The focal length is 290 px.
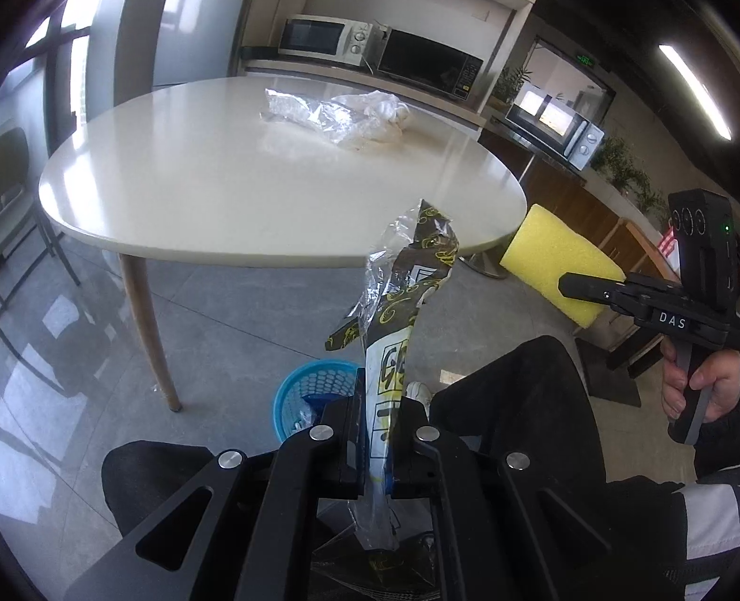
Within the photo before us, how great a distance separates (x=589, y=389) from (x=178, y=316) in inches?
68.93

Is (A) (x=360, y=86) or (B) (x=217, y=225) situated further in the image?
(A) (x=360, y=86)

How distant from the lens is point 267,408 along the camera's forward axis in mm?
707

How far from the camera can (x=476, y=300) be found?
1.218 meters

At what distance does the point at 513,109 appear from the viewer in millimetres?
990

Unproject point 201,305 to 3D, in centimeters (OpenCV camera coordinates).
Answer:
(-55.8, 1.4, 84.8)

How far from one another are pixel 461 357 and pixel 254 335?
70.7 centimetres

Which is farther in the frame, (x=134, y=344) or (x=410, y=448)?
(x=134, y=344)

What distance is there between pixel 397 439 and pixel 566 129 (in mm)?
1355

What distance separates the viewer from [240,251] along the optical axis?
0.430ft

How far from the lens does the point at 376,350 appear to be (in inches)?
3.50

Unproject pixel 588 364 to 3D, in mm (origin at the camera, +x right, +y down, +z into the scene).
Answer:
(1118, 322, 1152)

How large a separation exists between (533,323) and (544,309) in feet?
0.619

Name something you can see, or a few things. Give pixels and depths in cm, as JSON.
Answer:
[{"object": "black-and-yellow snack wrapper", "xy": [404, 297], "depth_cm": 8.9}, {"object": "round white table", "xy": [226, 183], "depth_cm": 16.9}, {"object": "white plastic bag", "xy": [378, 110], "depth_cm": 30.6}, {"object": "blue trash basket", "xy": [304, 389], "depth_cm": 62.0}]

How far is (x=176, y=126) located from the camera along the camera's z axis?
0.231m

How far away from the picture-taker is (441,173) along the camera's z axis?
0.908 feet

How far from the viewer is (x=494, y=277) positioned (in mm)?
1352

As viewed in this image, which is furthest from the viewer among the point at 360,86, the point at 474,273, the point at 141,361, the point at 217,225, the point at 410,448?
the point at 474,273
